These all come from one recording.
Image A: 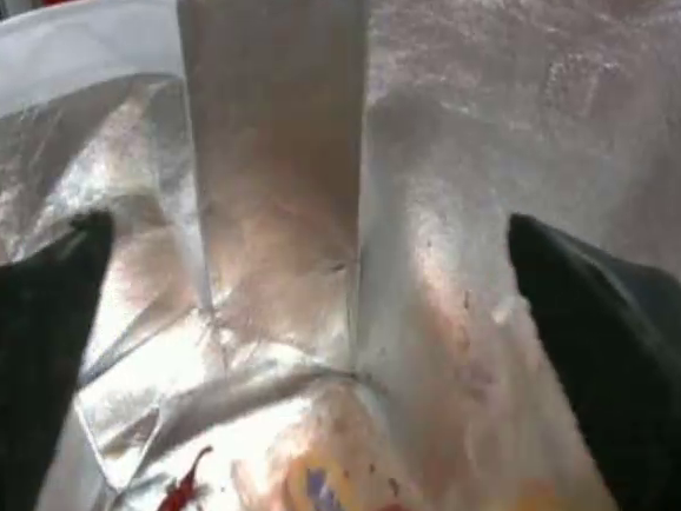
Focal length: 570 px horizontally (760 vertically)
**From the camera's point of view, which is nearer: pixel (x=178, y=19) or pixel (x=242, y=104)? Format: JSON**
{"result": "pixel (x=178, y=19)"}

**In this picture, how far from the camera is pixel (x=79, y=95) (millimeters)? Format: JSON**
{"result_mm": 258}

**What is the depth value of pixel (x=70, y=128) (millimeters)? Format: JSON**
{"result_mm": 263}

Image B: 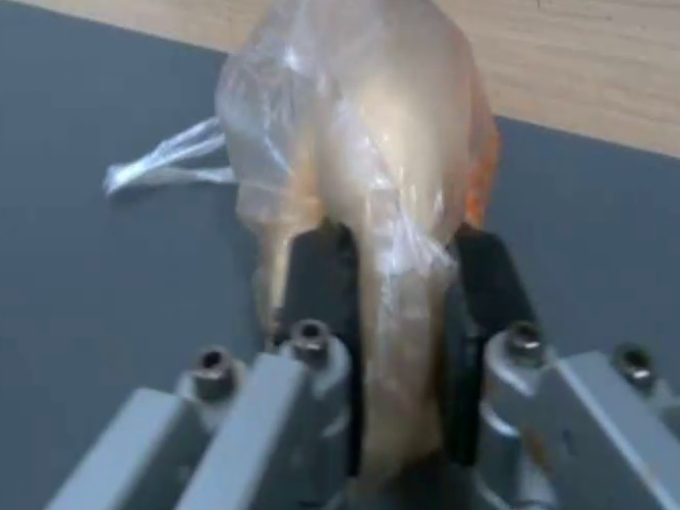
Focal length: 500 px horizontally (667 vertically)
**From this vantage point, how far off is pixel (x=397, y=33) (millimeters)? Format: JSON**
{"result_mm": 129}

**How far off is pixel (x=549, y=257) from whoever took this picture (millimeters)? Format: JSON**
{"result_mm": 147}

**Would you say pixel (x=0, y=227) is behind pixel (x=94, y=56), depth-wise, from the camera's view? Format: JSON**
{"result": false}

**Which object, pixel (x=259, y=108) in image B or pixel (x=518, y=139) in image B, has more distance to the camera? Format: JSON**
{"result": "pixel (x=518, y=139) in image B"}

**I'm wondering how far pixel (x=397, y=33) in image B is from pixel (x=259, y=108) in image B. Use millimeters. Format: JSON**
{"result_mm": 41}

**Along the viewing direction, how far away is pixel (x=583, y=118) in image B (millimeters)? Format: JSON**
{"result_mm": 194}

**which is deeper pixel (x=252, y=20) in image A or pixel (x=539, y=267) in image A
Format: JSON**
{"result": "pixel (x=252, y=20) in image A"}

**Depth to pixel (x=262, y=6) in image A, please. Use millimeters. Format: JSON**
{"result_mm": 274}

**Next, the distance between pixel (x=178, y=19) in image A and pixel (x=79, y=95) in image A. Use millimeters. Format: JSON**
{"result_mm": 55}

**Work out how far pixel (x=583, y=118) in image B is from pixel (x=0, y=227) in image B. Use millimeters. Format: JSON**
{"result_mm": 217}

